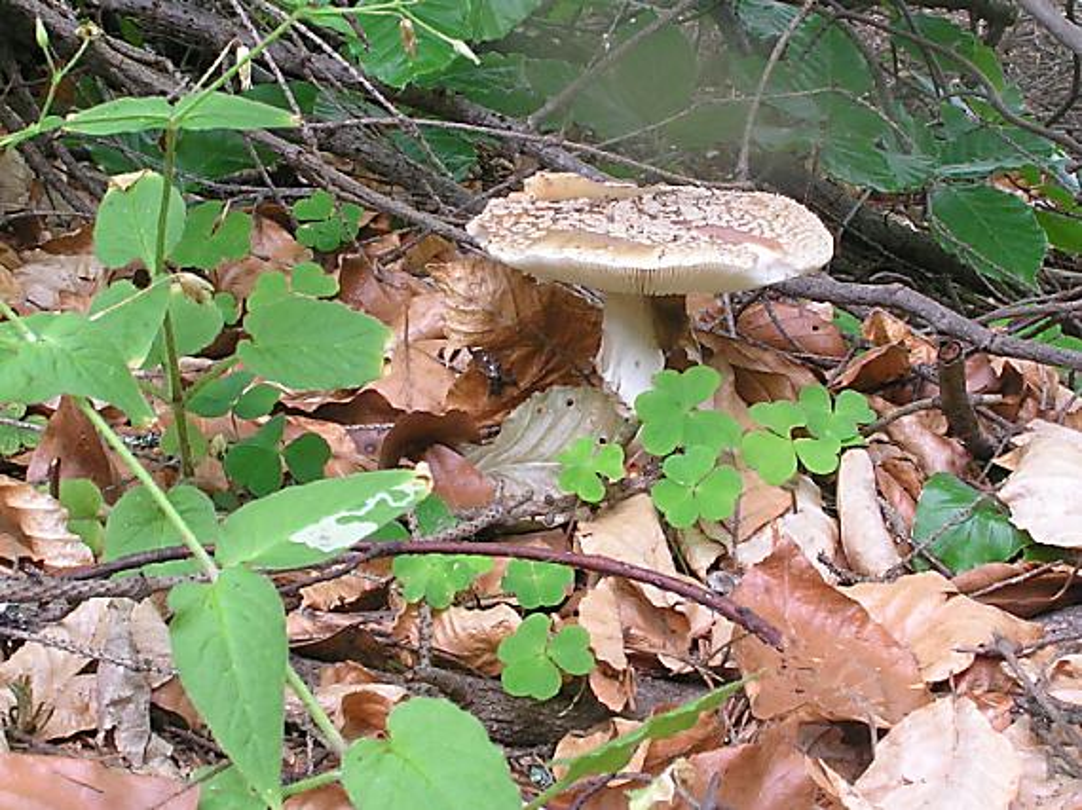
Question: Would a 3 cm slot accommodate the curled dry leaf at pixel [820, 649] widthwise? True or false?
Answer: false

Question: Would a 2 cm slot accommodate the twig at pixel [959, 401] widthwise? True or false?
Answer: true

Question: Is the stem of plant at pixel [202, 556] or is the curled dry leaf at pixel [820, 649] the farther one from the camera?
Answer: the curled dry leaf

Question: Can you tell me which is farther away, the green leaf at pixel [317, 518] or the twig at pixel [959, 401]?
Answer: the twig

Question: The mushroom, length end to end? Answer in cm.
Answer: 12.0 cm

